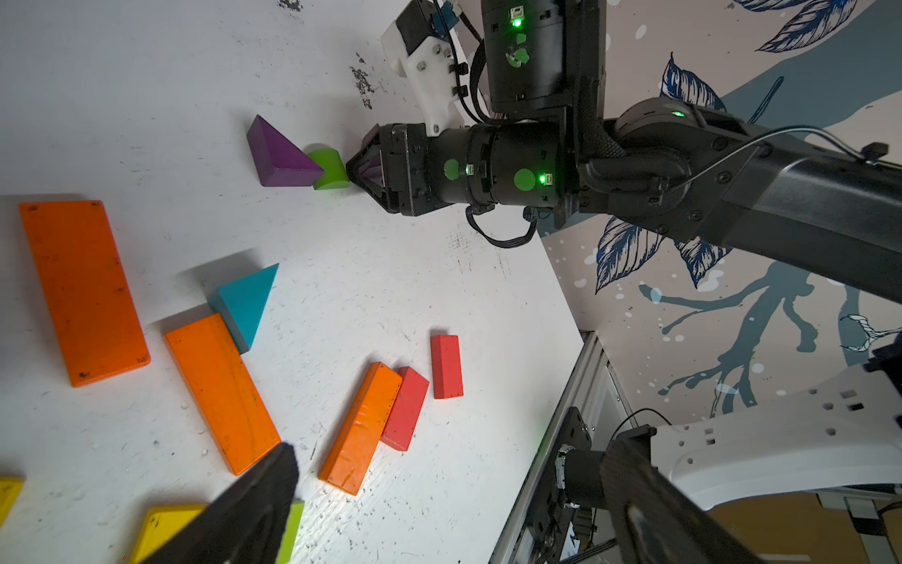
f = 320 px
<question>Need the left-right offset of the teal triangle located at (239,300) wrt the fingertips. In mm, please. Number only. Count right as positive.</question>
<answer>-131</answer>
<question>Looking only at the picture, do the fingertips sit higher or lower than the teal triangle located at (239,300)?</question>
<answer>lower</answer>
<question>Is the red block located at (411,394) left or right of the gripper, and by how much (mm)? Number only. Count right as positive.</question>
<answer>-34</answer>
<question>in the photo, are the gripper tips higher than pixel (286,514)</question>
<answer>yes</answer>
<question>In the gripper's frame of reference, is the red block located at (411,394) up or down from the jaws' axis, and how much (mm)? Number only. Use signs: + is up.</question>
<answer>-134</answer>
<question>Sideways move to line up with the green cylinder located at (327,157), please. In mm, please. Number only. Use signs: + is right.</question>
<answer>-110</answer>
